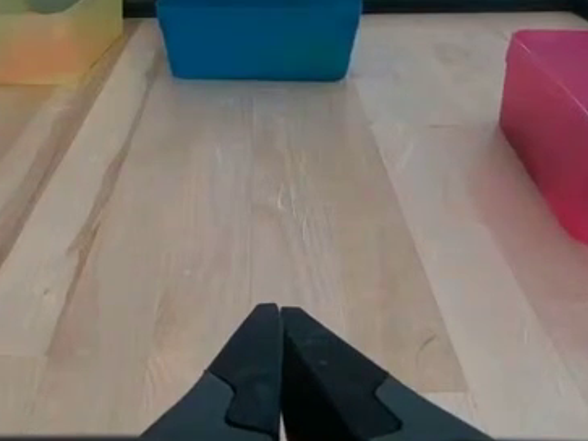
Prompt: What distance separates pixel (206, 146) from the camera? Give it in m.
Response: Around 0.396 metres

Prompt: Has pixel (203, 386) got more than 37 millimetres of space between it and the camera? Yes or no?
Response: Yes

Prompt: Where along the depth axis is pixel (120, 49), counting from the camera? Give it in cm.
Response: Around 56.2 centimetres

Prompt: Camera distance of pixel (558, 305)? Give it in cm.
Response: Around 27.8 centimetres

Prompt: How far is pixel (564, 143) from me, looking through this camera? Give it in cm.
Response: Around 32.9 centimetres

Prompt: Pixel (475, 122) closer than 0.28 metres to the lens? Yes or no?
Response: No

